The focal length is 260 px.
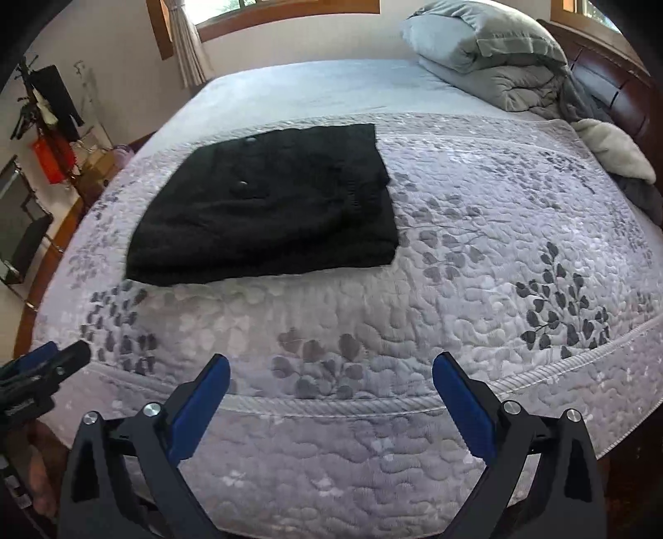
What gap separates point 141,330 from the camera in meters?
0.222

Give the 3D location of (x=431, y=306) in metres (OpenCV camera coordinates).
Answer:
(0.094, 0.023, 0.225)

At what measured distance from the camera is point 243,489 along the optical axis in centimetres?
14.9

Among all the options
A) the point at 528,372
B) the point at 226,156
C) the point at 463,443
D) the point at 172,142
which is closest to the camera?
the point at 463,443

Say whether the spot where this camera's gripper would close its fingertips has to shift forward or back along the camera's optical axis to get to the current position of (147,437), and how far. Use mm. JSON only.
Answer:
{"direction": "back", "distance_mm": 78}

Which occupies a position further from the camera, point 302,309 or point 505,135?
point 505,135

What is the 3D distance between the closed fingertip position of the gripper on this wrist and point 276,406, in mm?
102

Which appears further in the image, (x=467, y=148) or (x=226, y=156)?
(x=467, y=148)

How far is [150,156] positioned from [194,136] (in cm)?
14.3

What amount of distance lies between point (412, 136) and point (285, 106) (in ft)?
1.250

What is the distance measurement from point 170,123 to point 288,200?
905mm

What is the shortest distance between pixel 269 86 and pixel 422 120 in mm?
640

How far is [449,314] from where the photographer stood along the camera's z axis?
0.219 metres

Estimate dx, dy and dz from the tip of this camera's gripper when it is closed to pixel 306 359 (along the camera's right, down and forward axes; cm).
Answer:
(-2.2, 2.9, 8.2)

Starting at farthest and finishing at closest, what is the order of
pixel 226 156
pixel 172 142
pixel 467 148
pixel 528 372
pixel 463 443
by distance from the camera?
pixel 172 142, pixel 467 148, pixel 226 156, pixel 528 372, pixel 463 443

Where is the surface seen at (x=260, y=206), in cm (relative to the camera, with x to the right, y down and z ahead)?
(-6.6, -7.0, 22.3)

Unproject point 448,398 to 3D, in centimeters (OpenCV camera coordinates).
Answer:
(5.2, 5.1, 9.6)

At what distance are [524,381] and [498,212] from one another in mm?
215

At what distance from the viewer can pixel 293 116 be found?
0.521 meters

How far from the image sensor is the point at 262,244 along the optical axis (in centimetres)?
21.1

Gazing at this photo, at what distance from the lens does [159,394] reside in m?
0.187

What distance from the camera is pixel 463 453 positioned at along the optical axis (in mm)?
154

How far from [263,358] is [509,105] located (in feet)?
2.992

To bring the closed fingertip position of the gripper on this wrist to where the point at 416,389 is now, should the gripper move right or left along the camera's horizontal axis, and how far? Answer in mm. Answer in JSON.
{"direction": "right", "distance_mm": 69}

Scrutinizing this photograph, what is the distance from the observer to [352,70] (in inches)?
30.80

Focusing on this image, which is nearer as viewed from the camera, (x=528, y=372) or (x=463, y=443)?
(x=463, y=443)

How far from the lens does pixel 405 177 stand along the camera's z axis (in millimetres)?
331
